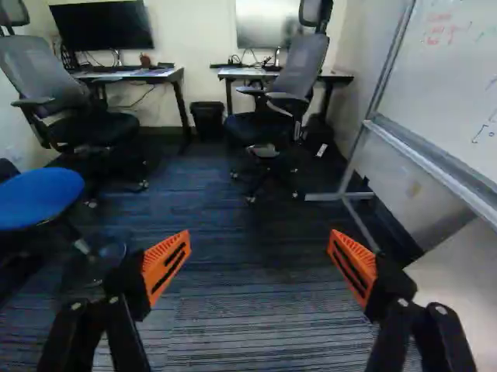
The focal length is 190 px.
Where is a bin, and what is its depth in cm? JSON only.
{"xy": [206, 118], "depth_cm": 218.7}
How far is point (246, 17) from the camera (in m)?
1.685
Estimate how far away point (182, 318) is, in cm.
87.2
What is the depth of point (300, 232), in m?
1.279
